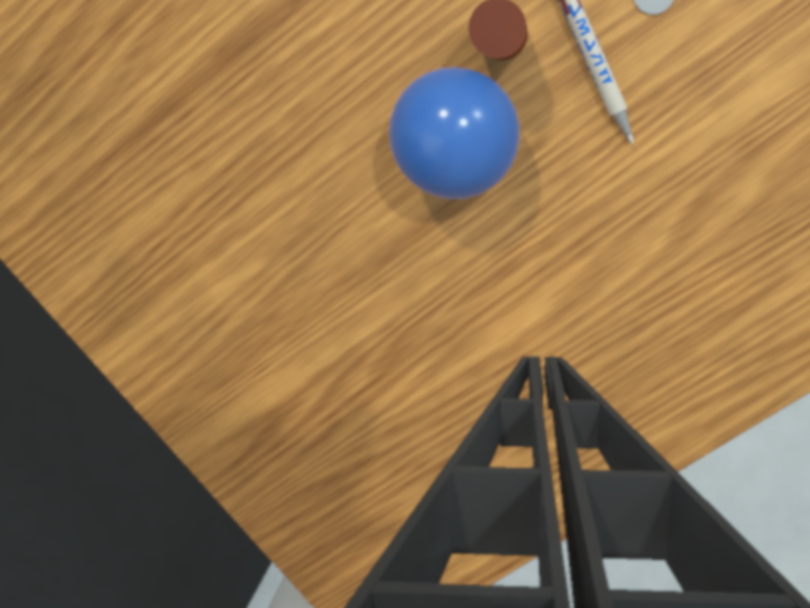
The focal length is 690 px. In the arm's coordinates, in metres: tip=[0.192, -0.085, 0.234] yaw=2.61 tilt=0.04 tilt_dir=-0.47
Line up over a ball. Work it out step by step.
Ball: pixel (453, 133)
Going straight down, the gripper lands at: (539, 200)
Offset right in the picture ≈ -0.042 m
Offset up in the picture ≈ 0.042 m
Picture right, in the arm's axes = (cos(yaw), sin(yaw)) = (cos(2.61), sin(2.61)) = (-0.862, 0.507)
Picture up, in the arm's axes = (-sin(yaw), cos(yaw)) = (-0.507, -0.862)
Move = offset right · picture right + offset up · picture up = -0.042 · (-0.862, 0.507) + 0.042 · (-0.507, -0.862) = (0.015, -0.057) m
New position = tip + move = (0.192, -0.085) + (0.015, -0.057) = (0.207, -0.142) m
Distance to move = √(0.015² + (-0.057)²) = 0.059 m
Already lined up (within 0.02 m)? 0.059 ≥ 0.02, so no
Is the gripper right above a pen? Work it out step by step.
Pen: pixel (592, 52)
Going straight down, the gripper lands at: (539, 200)
Offset right in the picture ≈ 0.025 m
Offset up in the picture ≈ 0.081 m
Picture right, in the arm's axes = (cos(yaw), sin(yaw)) = (cos(2.61), sin(2.61)) = (-0.862, 0.507)
Picture up, in the arm's axes = (-sin(yaw), cos(yaw)) = (-0.507, -0.862)
Move = offset right · picture right + offset up · picture up = 0.025 · (-0.862, 0.507) + 0.081 · (-0.507, -0.862) = (-0.063, -0.057) m
New position = tip + move = (0.192, -0.085) + (-0.063, -0.057) = (0.129, -0.142) m
Distance to move = √((-0.063)² + (-0.057)²) = 0.085 m
Lined up (within 0.02 m)? 0.085 ≥ 0.02, so no
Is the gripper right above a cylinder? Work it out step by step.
Cylinder: pixel (498, 29)
Going straight down, the gripper lands at: (539, 200)
Offset right in the picture ≈ -0.023 m
Offset up in the picture ≈ 0.090 m
Picture right, in the arm's axes = (cos(yaw), sin(yaw)) = (cos(2.61), sin(2.61)) = (-0.862, 0.507)
Picture up, in the arm's axes = (-sin(yaw), cos(yaw)) = (-0.507, -0.862)
Move = offset right · picture right + offset up · picture up = -0.023 · (-0.862, 0.507) + 0.090 · (-0.507, -0.862) = (-0.026, -0.089) m
New position = tip + move = (0.192, -0.085) + (-0.026, -0.089) = (0.166, -0.174) m
Distance to move = √((-0.026)² + (-0.089)²) = 0.093 m
Lined up (within 0.02 m)? 0.093 ≥ 0.02, so no
